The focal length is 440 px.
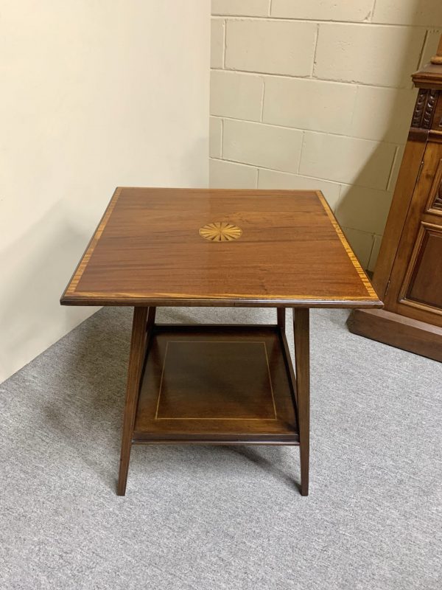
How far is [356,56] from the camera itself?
1982 mm

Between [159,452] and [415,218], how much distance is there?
49.1 inches

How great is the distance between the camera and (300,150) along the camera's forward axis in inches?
90.0

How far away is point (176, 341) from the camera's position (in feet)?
5.16

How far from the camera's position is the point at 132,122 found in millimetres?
1903

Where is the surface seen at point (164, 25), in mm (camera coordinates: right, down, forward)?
(-244, -1168, 1923)

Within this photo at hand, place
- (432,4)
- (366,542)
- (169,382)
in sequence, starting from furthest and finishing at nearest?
(432,4) → (169,382) → (366,542)

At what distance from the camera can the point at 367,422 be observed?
1533mm

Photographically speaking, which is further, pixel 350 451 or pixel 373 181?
pixel 373 181

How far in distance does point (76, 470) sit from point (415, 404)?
1185 mm

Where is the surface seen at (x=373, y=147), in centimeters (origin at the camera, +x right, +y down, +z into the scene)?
(73, -70, 211)

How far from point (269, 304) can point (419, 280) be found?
1.03 m

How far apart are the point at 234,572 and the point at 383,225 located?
173cm

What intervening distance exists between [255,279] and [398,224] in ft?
3.10

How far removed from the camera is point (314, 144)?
2.24 meters

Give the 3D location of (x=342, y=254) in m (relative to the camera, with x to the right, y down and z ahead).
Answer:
(0.31, -0.10, 1.14)

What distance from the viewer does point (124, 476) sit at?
4.10 feet

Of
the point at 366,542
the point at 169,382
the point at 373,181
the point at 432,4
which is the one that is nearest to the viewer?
the point at 366,542

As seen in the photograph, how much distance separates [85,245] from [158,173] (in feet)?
1.80

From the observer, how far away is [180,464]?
1.38 m

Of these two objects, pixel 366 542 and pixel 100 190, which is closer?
pixel 366 542

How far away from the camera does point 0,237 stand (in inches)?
58.7

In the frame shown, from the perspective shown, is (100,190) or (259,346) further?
(100,190)
